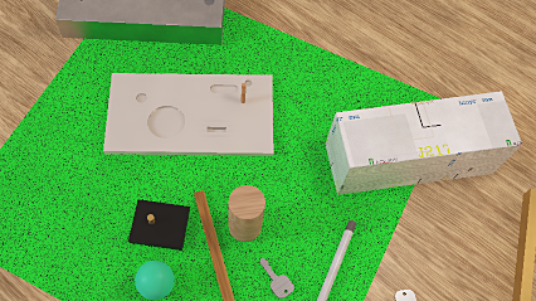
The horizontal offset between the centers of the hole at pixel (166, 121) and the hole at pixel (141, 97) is 4.8 cm.
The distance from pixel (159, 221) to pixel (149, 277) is 8.4 cm.
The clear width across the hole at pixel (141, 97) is 1.4 cm.
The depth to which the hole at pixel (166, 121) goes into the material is 0.5 cm.
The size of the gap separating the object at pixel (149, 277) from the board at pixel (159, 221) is 2.4 cm.
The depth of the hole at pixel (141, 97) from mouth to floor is 0.4 cm.
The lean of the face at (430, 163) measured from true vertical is 1 degree.
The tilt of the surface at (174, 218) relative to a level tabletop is 0 degrees.
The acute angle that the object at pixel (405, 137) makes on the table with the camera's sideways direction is 10 degrees.
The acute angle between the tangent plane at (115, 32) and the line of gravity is 0 degrees.
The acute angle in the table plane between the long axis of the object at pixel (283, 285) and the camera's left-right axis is 54 degrees.
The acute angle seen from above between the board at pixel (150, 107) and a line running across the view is 1 degree.
